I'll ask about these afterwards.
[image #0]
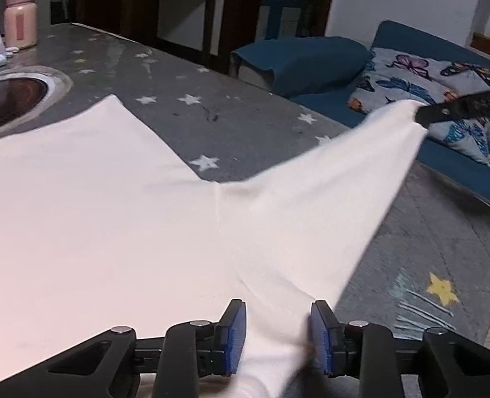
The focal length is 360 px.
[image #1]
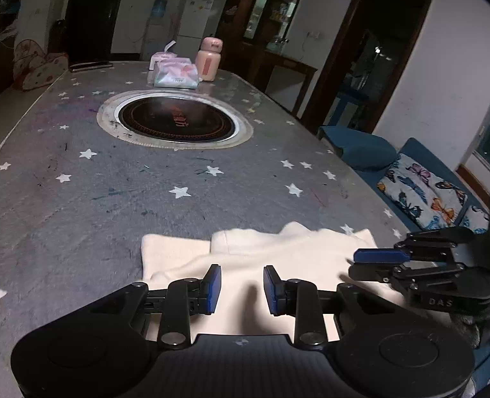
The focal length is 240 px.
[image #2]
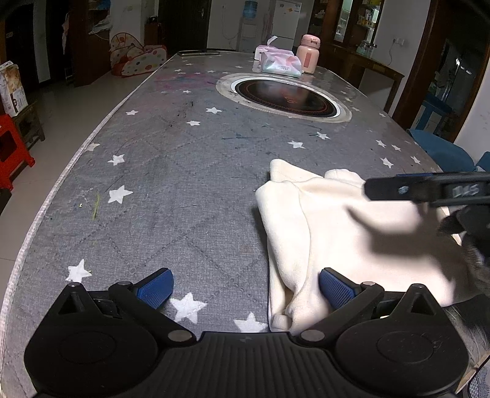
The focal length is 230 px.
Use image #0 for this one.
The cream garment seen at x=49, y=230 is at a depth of 20cm.
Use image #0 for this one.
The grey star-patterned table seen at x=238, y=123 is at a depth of 37cm.
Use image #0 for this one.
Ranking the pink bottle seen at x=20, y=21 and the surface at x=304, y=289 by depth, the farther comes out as the pink bottle seen at x=20, y=21.
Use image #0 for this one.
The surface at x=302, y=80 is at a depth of 129cm.
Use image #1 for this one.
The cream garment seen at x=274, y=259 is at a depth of 21cm.
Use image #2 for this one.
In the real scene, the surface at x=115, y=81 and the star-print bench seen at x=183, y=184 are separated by 329cm, point to point.
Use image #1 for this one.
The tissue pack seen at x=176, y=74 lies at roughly 55cm from the camera.
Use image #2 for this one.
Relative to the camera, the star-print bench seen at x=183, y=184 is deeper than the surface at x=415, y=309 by 15cm.
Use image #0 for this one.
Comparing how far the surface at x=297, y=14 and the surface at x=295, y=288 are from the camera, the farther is the surface at x=297, y=14.
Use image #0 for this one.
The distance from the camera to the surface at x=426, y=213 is 27cm.
